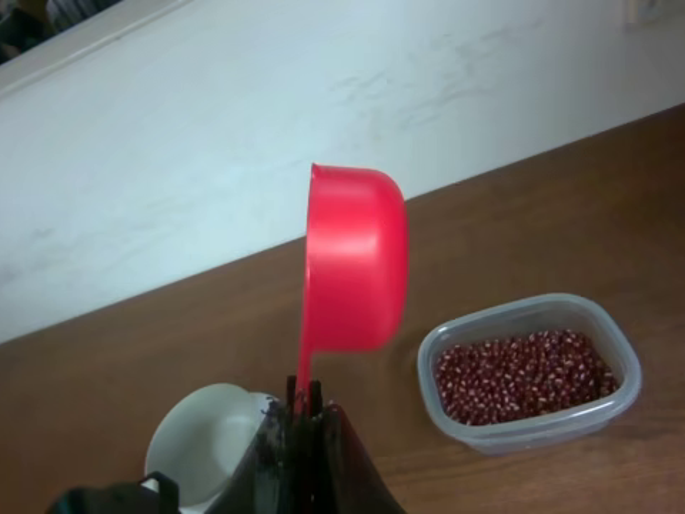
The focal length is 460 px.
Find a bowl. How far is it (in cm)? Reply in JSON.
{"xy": [557, 311], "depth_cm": 40.8}
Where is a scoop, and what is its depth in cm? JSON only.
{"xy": [357, 216], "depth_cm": 9.7}
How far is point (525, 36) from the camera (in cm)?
57.1
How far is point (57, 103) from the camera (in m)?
0.61
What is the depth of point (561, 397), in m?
0.38
